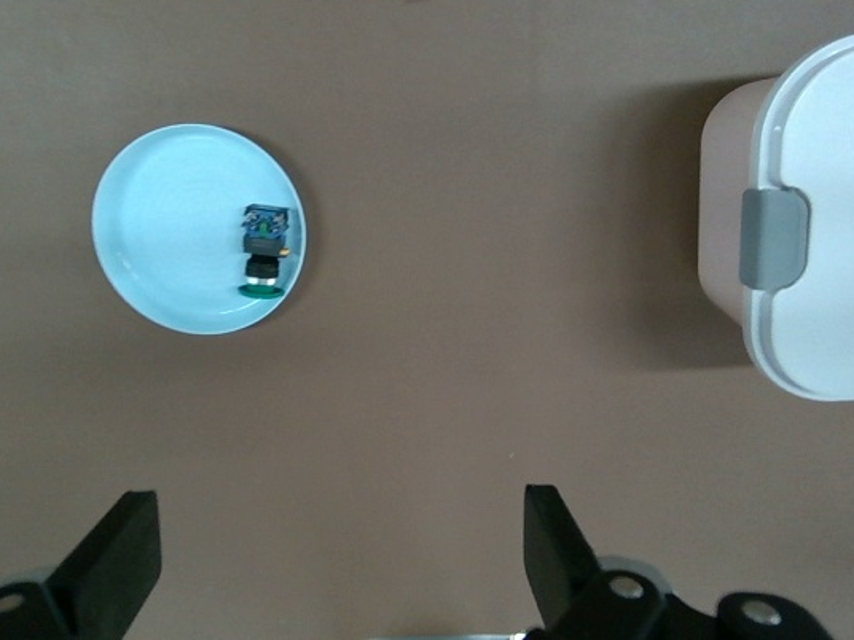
From the hand camera's perspective, the light blue plate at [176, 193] is offset from the gripper centerline by nine centimetres up.
The forward distance from the fingertips along the approach axis to the light blue plate is thirty-eight centimetres.
The side offset from the fingertips to the light blue plate works out to seventeen centimetres to the left.
